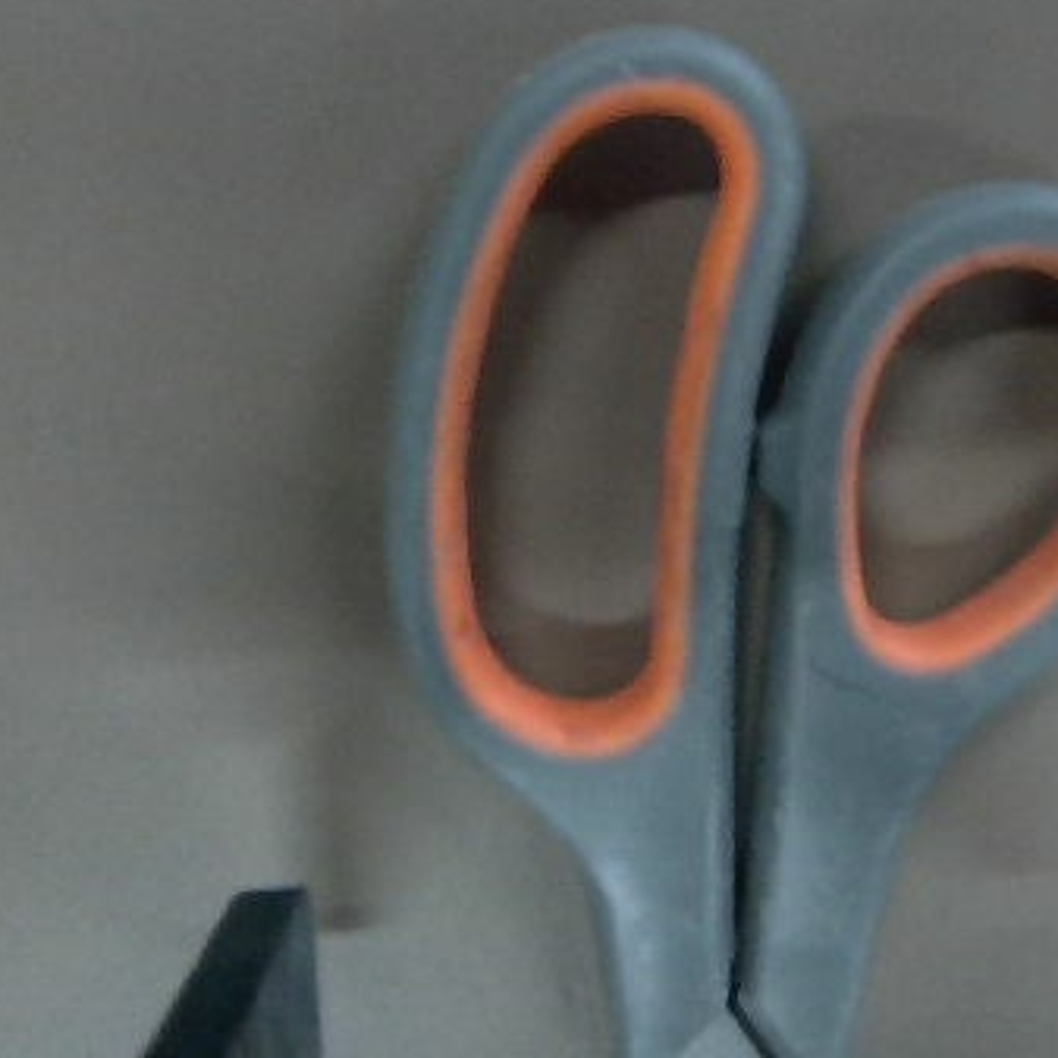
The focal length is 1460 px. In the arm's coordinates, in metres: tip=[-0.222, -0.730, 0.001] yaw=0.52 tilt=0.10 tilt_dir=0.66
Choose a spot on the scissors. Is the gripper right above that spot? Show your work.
Scissors: pixel (736, 952)
Where the gripper would land: (748, 910)
Gap right in the picture: about -0.003 m
Gap up in the picture: about 0.002 m
Picture right, in the arm's axes = (cos(yaw), sin(yaw)) = (cos(0.52), sin(0.52)) = (0.868, 0.497)
Picture up, in the arm's axes = (-sin(yaw), cos(yaw)) = (-0.497, 0.868)
Move = gap right * picture right + gap up * picture up = -0.003 * (0.868, 0.497) + 0.002 * (-0.497, 0.868) = (-0.004, 0.000) m
Target = tip + move = (-0.222, -0.730) + (-0.004, 0.000) = (-0.226, -0.730) m
Distance to move = sqrt((-0.004)^2 + 0.000^2) = 0.004 m
Lined up (within 0.02 m)? 0.004 < 0.02, so yes
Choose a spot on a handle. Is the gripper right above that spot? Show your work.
Handle: pixel (623, 770)
Where the gripper would land: (748, 910)
Gap right in the picture: about -0.014 m
Gap up in the picture: about 0.022 m
Picture right, in the arm's axes = (cos(yaw), sin(yaw)) = (cos(0.52), sin(0.52)) = (0.868, 0.497)
Picture up, in the arm's axes = (-sin(yaw), cos(yaw)) = (-0.497, 0.868)
Move = gap right * picture right + gap up * picture up = -0.014 * (0.868, 0.497) + 0.022 * (-0.497, 0.868) = (-0.023, 0.012) m
Target = tip + move = (-0.222, -0.730) + (-0.023, 0.012) = (-0.245, -0.718) m
Distance to move = sqrt((-0.023)^2 + 0.012^2) = 0.026 m
Lined up (within 0.02 m)? 0.026 >= 0.02, so no
